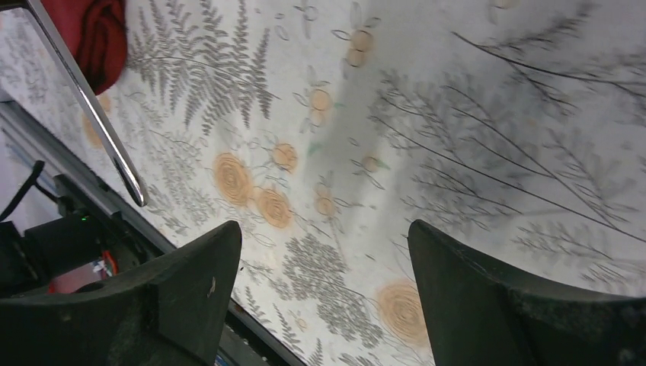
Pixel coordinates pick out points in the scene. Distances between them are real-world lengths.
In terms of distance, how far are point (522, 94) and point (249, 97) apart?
14.5 centimetres

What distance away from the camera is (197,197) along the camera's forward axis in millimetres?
268

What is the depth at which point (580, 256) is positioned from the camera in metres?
0.13

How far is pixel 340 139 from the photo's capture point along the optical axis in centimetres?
17.4

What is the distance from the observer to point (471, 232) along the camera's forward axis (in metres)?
0.15

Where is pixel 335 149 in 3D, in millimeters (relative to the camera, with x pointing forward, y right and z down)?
(178, 5, -20)

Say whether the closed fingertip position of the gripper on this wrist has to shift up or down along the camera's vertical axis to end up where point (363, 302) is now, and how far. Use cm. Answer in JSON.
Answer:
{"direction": "down", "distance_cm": 5.2}

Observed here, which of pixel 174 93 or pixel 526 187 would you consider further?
pixel 174 93

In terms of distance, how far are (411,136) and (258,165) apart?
10.6 centimetres

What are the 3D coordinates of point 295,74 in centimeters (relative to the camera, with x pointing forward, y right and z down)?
(17.7, -1.6, -6.0)

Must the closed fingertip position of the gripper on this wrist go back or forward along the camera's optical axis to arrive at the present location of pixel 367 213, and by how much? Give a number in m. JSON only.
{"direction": "forward", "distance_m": 0.029}

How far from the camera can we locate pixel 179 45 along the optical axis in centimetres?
22.2

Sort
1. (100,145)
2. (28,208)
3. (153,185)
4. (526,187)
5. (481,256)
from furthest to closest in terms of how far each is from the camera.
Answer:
(28,208), (100,145), (153,185), (526,187), (481,256)

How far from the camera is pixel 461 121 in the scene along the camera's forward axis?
5.42 inches

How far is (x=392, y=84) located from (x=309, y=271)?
0.433 feet

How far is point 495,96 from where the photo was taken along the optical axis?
0.418 ft

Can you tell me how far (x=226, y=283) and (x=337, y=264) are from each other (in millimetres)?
90

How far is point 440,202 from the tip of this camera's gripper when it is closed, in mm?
56

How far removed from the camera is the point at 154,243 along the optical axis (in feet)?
1.13

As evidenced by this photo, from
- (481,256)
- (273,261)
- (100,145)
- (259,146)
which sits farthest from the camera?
(100,145)

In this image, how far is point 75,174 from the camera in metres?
0.42

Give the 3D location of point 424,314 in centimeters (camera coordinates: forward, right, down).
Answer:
(12.7, 3.8, 4.9)

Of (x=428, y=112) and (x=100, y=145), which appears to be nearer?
(x=428, y=112)

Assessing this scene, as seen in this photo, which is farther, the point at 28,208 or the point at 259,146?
the point at 28,208

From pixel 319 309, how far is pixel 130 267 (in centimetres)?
27.0

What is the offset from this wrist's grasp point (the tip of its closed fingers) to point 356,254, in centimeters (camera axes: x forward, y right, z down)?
(4.3, 1.8, 2.1)

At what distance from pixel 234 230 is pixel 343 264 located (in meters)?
0.09
